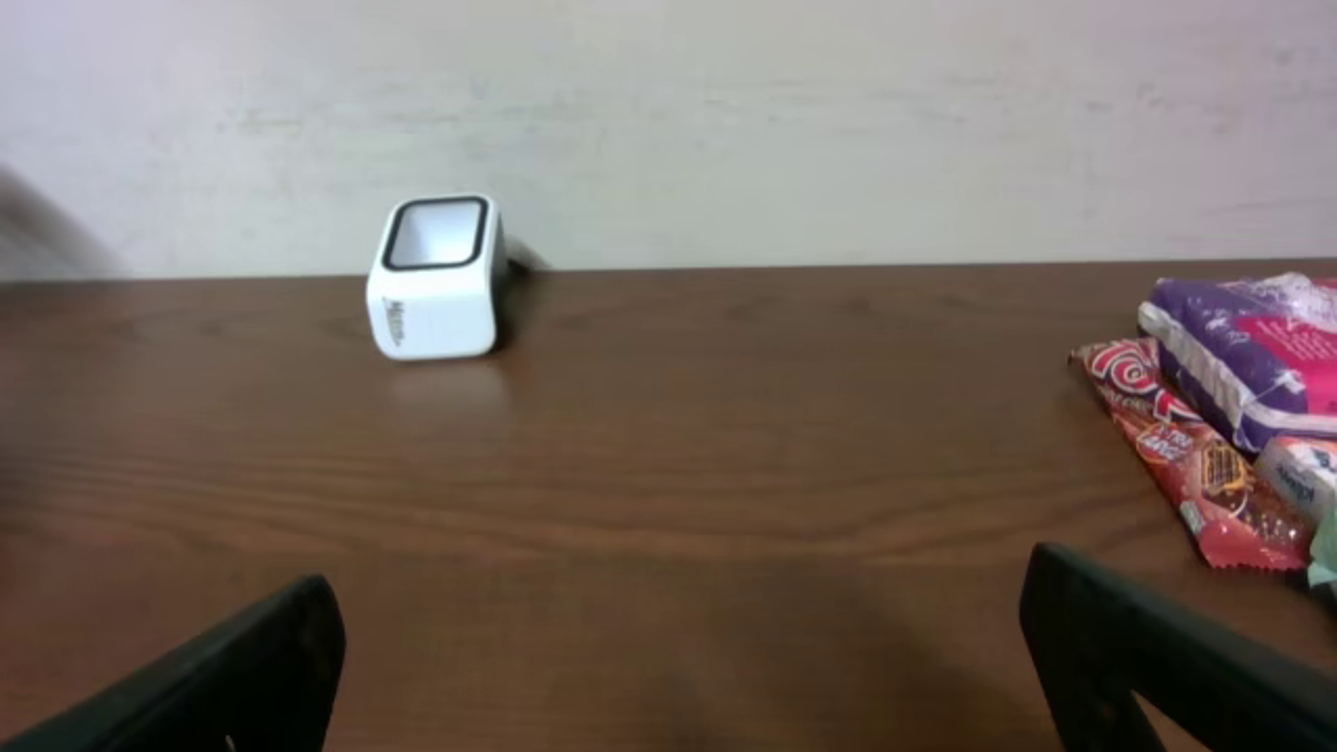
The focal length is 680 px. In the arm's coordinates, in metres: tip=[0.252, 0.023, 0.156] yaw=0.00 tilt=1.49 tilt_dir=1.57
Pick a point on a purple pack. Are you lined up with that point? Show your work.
Purple pack: at (1246, 333)
Going straight down, the gripper lands: below the picture
Error right in the picture ≈ 0.301 m
Error up in the picture ≈ 0.252 m
Picture right, in the arm's axes = (cos(yaw), sin(yaw)) = (cos(0.00), sin(0.00)) = (1.000, 0.000)
Picture up, in the arm's axes = (-sin(yaw), cos(yaw)) = (0.000, 1.000)
Move = error right × picture right + error up × picture up = 0.301 × (1.000, 0.000) + 0.252 × (0.000, 1.000) = (0.301, 0.252) m
Target = tip + move = (0.252, 0.023) + (0.301, 0.252) = (0.553, 0.275) m
Distance to move = √(0.301² + 0.252²) = 0.393 m
Lined up (within 0.02 m)? 0.393 ≥ 0.02, so no
